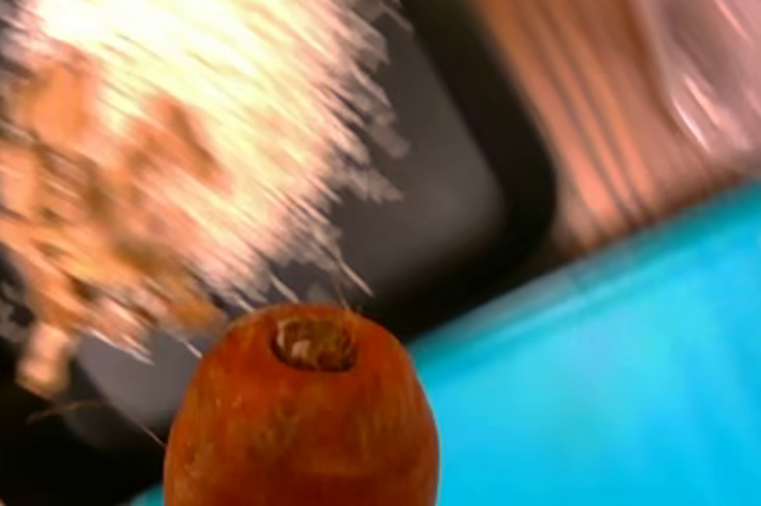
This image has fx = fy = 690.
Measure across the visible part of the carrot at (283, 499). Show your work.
Actual size ≈ 2.9 cm
Edges: (165, 499), (434, 499)
Size in pixels = 434 - 165 = 269 px
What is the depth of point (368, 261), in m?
0.22
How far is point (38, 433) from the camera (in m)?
0.24
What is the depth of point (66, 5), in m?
0.20
